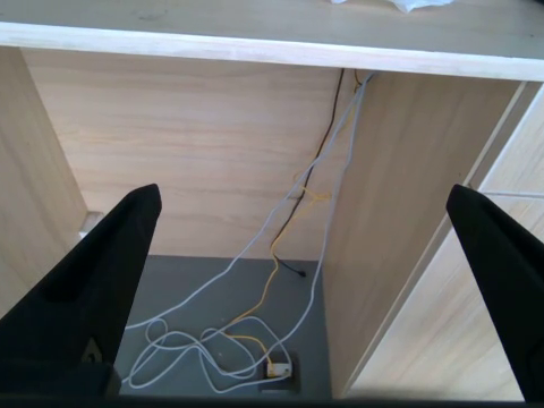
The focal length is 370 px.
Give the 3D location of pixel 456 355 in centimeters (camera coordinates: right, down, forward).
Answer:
(33.8, 27.7, 69.9)

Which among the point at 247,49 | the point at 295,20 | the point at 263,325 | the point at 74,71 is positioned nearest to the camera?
the point at 247,49

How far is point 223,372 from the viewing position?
110.4 centimetres

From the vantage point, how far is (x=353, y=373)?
862 mm

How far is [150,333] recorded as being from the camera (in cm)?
117.0

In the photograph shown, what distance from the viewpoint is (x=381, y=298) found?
2.259 ft

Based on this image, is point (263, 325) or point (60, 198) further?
point (263, 325)

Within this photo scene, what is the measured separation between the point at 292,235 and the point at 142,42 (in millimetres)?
1005

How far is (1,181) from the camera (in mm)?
820

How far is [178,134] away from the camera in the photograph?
99.1 centimetres

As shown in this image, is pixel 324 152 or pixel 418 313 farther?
pixel 324 152

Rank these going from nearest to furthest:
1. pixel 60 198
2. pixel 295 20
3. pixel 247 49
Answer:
pixel 247 49
pixel 295 20
pixel 60 198

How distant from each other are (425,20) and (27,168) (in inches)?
35.00

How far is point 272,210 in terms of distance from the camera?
1173 mm

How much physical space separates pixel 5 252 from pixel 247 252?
692mm

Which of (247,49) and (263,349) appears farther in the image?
(263,349)

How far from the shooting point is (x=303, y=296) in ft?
4.12

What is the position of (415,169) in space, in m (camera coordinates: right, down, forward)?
(0.213, -0.051, 0.568)

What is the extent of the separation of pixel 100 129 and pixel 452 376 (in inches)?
38.88

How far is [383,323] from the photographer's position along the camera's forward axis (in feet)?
2.23

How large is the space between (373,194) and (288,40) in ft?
1.75

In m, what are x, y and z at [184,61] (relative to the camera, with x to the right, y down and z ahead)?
(-0.188, -0.308, 0.853)

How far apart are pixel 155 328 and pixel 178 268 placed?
0.22 m
